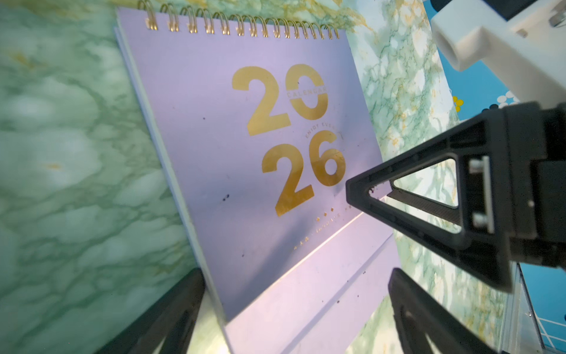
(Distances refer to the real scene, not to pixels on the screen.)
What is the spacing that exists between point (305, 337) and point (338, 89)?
0.519 feet

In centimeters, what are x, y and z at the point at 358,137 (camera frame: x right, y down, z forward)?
(6.2, -3.1, 15.8)

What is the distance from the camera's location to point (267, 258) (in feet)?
0.352

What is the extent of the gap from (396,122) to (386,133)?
0.029 m

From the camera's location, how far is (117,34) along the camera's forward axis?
8.8 cm

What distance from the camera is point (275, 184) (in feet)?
0.372

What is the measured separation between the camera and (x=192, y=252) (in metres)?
0.100

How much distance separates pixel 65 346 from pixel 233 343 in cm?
6.1

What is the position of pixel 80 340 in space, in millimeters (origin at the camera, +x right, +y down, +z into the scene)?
(-73, 55, 80)

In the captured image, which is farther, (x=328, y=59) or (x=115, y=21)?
(x=328, y=59)

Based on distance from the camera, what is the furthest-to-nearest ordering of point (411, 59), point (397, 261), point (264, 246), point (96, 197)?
point (411, 59)
point (397, 261)
point (264, 246)
point (96, 197)

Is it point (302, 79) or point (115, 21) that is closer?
point (115, 21)

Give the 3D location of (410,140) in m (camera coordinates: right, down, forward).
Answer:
(0.152, -0.041, 0.227)

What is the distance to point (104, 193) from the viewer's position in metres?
0.085

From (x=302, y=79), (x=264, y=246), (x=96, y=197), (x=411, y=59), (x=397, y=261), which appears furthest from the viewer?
(x=411, y=59)

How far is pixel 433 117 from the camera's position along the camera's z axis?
271 millimetres

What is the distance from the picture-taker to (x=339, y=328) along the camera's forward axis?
0.457 feet

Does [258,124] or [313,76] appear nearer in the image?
[258,124]

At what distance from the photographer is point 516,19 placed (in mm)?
89

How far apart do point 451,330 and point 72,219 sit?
0.135m

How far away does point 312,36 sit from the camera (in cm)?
14.1

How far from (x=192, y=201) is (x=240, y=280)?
0.138 feet

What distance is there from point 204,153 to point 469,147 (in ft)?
0.389
